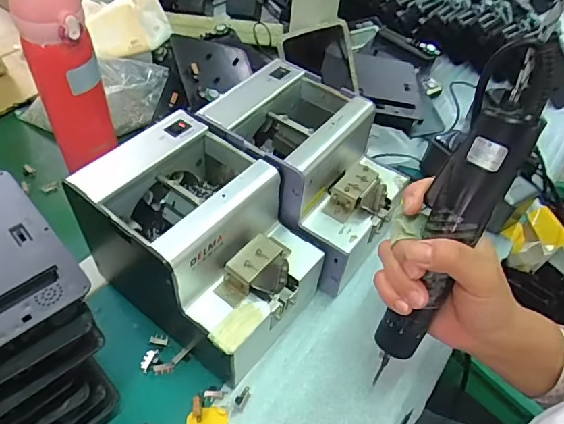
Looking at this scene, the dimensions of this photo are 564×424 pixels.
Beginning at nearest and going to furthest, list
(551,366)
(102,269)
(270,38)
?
(551,366), (102,269), (270,38)

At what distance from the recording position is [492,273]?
300mm

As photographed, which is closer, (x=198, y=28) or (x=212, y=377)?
(x=212, y=377)

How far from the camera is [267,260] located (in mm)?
372

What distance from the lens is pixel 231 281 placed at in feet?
1.216

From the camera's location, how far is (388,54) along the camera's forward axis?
70.0cm

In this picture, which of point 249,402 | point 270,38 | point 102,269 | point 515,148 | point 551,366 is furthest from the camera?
point 270,38

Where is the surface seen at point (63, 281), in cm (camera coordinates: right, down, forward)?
(-13.4, 4.3, 28.0)

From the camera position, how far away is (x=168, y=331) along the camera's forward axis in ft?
1.405

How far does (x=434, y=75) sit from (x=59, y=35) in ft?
1.747

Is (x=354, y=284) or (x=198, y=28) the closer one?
(x=354, y=284)

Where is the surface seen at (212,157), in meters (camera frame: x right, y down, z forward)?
(-0.064, -0.050, 0.423)

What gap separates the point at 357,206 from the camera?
43.7 centimetres

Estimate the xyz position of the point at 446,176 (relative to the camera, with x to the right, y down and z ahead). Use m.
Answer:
(0.113, -0.024, 0.313)

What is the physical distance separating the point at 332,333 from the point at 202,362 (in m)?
0.125

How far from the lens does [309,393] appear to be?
1.318 ft

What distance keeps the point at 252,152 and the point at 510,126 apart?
20.3 centimetres

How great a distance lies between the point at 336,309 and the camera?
0.454 metres

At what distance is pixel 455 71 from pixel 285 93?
417mm

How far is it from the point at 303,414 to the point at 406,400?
0.305 feet

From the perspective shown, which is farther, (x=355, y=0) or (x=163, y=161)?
(x=355, y=0)

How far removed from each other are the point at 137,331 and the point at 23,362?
0.542ft

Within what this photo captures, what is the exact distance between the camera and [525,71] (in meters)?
0.278
